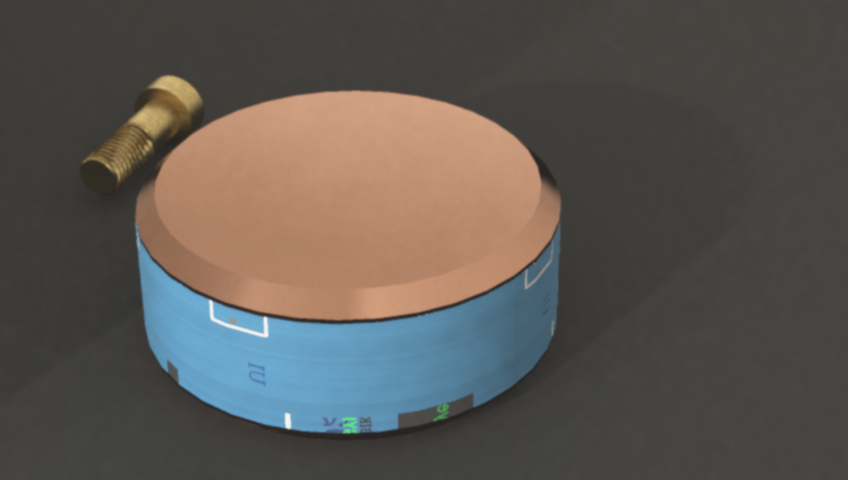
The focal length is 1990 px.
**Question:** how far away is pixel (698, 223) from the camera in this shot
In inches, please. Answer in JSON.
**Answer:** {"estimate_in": 17.7}

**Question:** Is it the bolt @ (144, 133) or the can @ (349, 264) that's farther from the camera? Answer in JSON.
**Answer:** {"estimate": "bolt"}

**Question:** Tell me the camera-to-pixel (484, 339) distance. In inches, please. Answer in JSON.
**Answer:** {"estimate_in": 14.8}

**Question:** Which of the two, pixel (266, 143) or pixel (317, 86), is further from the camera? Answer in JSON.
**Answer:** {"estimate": "pixel (317, 86)"}

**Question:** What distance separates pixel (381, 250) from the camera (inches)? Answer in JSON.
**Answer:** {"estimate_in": 14.8}

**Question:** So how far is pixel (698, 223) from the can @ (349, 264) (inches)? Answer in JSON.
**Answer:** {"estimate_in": 4.3}

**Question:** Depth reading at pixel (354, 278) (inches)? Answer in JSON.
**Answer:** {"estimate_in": 14.4}

